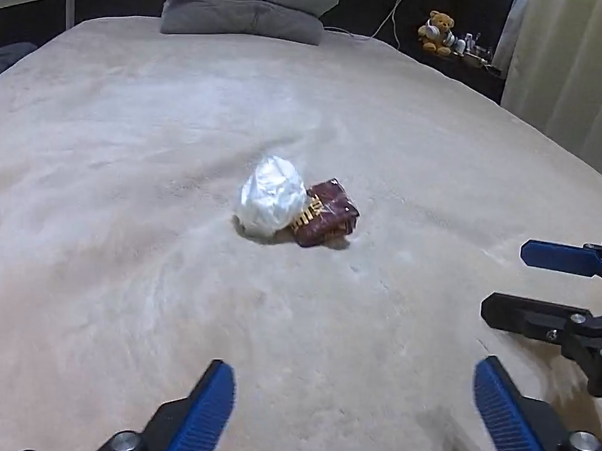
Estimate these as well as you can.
Which of the brown wrapper or the teddy bear would throw a shadow covering less area if both stood equally far from a single light?
Answer:
the brown wrapper
If something is placed just right of the brown wrapper in the picture, is it on the side of the brown wrapper that faces the teddy bear?
Answer:
yes
Claim one: the brown wrapper is bigger than the teddy bear. Claim two: the teddy bear is bigger than the brown wrapper. Which claim is false, claim one or claim two?
Answer:
claim one
Suppose the brown wrapper leans over sideways onto the teddy bear. Which side of the brown wrapper should be propped, left or right, camera's view?
Answer:
right
Which direction should the teddy bear be pushed, toward the camera or away from the camera, so it ends up the same distance from the lens as the brown wrapper?
Answer:
toward the camera
